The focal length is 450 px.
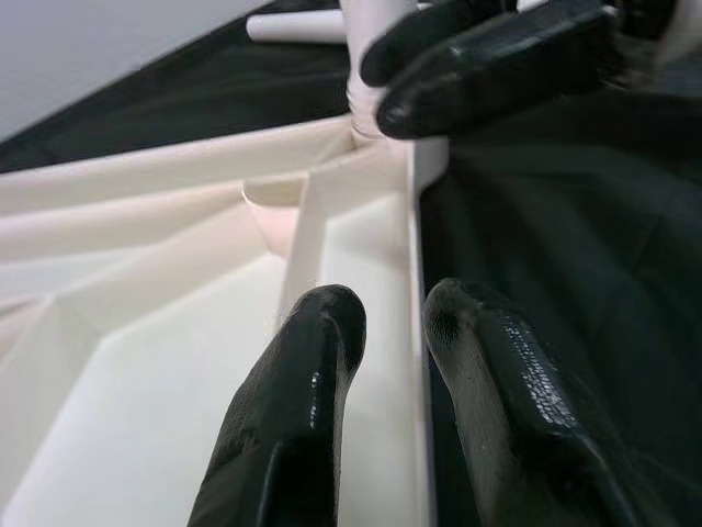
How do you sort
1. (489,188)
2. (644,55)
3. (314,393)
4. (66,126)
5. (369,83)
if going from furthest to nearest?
(66,126) > (489,188) > (369,83) > (644,55) > (314,393)

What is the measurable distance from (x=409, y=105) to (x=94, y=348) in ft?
0.616

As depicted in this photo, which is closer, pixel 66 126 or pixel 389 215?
pixel 389 215

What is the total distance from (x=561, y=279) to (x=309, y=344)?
17.6cm

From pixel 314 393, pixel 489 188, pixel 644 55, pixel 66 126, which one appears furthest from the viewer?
pixel 66 126

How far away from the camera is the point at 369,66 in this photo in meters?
0.186

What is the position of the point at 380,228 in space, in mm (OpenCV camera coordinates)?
(14, -16, 227)

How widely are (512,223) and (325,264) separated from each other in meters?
0.107

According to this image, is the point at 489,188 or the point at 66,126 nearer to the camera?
the point at 489,188

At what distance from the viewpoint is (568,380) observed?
6.3cm

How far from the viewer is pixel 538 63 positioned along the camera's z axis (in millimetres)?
128

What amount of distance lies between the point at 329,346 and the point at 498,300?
0.031 m

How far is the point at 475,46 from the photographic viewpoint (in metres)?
0.127

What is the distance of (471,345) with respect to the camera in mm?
74

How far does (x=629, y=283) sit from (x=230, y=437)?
0.655 ft

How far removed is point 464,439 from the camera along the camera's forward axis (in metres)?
0.079

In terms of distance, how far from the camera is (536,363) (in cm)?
6.3

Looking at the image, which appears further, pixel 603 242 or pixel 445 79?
pixel 603 242

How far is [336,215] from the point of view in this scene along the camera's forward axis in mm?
236

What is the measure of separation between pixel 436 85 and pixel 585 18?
4.3cm

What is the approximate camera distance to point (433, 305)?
0.094m

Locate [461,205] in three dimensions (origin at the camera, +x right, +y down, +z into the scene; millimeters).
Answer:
(62, -31, 259)

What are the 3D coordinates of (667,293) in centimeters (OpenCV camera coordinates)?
(13.7, 1.5, 19.4)
